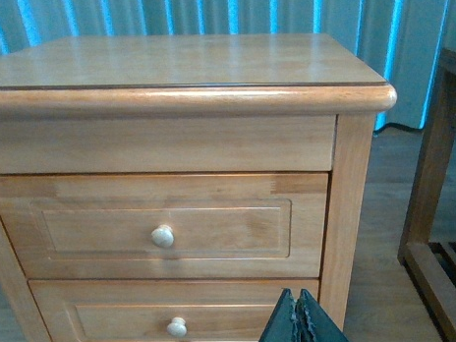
**my fingertips and the drawer at pixel 160,225: how far apart? Give it in m. A rough figure will do.**
Straight-line range from the fingertips to the drawer at pixel 160,225: 0.36 metres.

